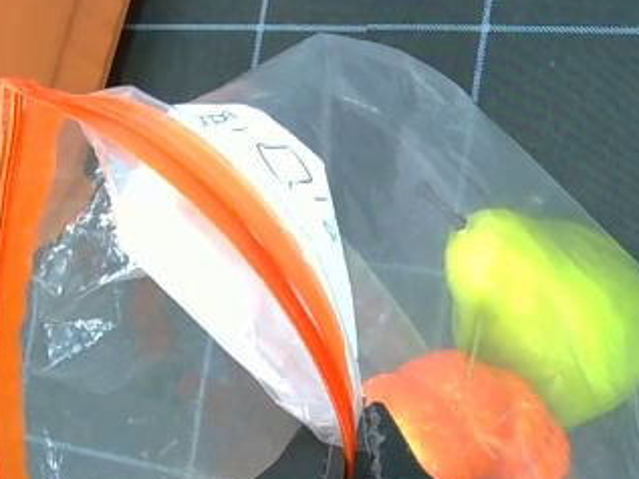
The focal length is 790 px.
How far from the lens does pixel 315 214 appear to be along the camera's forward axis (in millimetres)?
135

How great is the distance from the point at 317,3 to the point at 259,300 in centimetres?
28.3

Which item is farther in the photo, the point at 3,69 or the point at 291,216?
the point at 3,69

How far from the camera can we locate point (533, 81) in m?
0.341

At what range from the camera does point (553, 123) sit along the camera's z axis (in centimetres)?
33.4

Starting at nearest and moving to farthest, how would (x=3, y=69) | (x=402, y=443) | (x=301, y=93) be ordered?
(x=402, y=443) → (x=3, y=69) → (x=301, y=93)

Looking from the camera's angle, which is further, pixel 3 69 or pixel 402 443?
pixel 3 69

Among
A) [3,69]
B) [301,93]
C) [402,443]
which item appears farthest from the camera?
[301,93]

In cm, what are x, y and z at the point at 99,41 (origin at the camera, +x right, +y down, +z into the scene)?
(-9.9, -8.8, 37.4)

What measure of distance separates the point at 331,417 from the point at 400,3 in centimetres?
28.7

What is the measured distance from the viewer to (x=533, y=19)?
13.60 inches

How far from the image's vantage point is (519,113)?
1.116 feet

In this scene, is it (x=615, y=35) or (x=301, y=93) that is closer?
(x=615, y=35)

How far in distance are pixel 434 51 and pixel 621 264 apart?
0.126 meters

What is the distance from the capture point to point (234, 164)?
13.3 centimetres

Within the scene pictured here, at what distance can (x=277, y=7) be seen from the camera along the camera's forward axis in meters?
0.393

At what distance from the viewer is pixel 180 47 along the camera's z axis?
1.344 ft

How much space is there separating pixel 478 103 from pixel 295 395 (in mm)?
247

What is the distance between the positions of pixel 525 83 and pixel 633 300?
0.342 feet

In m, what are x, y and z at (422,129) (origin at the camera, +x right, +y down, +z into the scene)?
(0.046, -0.048, 0.357)

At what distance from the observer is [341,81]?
1.224 feet

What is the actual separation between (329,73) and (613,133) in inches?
5.14

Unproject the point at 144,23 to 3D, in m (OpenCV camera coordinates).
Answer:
(-0.088, -0.109, 0.420)
